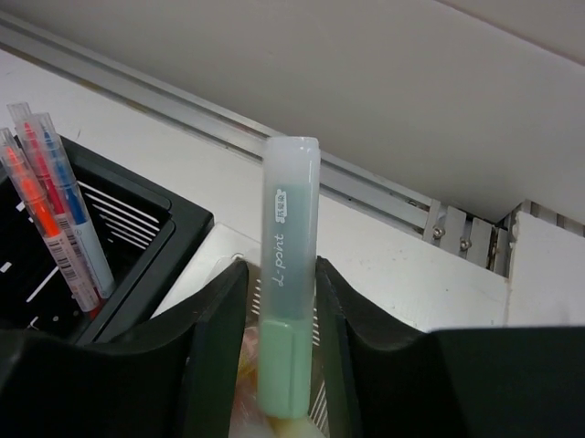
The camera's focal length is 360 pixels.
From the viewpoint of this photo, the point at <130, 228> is 8.4 inches away.
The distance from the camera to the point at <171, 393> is 2.3 inches.
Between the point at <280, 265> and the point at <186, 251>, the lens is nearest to the point at <280, 265>.
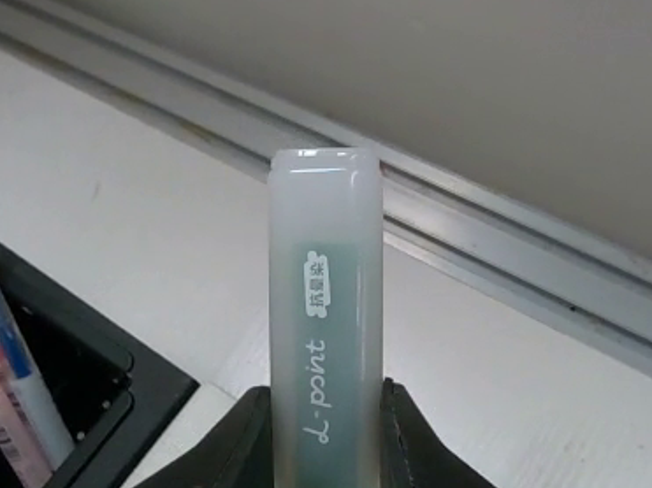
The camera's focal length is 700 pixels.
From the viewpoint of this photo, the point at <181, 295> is 14.2 inches away.
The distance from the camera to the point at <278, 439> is 5.3 inches.
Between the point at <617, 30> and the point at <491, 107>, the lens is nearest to the point at <617, 30>.
